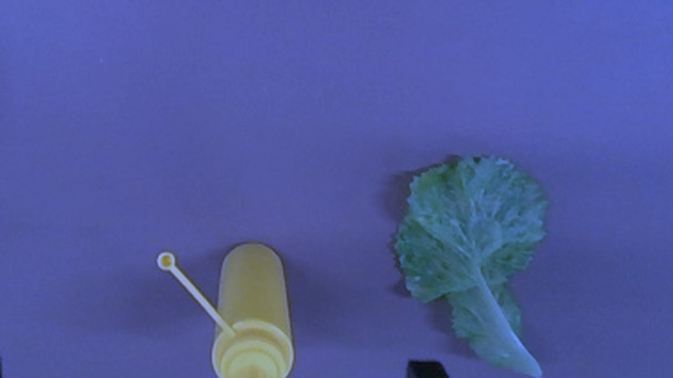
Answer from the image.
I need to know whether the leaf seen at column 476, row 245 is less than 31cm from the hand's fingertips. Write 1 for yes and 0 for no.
0
